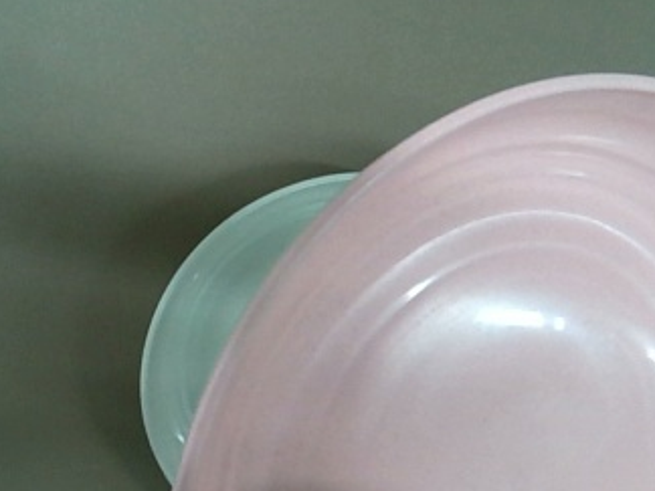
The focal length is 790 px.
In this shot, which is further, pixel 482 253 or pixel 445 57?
pixel 445 57

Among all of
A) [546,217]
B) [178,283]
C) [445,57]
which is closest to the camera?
[546,217]

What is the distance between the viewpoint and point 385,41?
367 millimetres

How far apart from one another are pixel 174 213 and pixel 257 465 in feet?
0.681

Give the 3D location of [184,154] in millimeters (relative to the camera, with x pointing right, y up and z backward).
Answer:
(-65, 41, -354)

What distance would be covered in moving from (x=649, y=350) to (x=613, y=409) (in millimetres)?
18

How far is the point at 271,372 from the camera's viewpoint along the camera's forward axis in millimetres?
169

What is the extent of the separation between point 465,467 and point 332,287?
0.203 feet

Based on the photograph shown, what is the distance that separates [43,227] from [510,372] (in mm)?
228

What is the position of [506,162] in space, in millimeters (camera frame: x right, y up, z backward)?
(40, 19, -187)

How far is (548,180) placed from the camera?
7.67 inches

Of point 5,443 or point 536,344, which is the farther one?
point 5,443

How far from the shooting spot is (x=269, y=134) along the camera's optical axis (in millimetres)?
362

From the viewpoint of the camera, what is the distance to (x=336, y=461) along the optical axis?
0.182m

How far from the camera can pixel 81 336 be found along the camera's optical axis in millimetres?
360

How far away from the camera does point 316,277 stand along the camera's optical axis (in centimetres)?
16.9

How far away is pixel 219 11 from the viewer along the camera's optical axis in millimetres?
344

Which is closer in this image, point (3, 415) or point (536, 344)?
point (536, 344)

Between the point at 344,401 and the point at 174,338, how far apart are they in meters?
0.188

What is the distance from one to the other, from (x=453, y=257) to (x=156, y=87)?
0.199 meters

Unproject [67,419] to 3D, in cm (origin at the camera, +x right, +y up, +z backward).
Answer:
(-12.7, -8.5, -36.8)

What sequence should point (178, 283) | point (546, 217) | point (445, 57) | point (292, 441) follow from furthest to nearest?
point (445, 57)
point (178, 283)
point (546, 217)
point (292, 441)

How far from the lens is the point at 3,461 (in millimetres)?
364
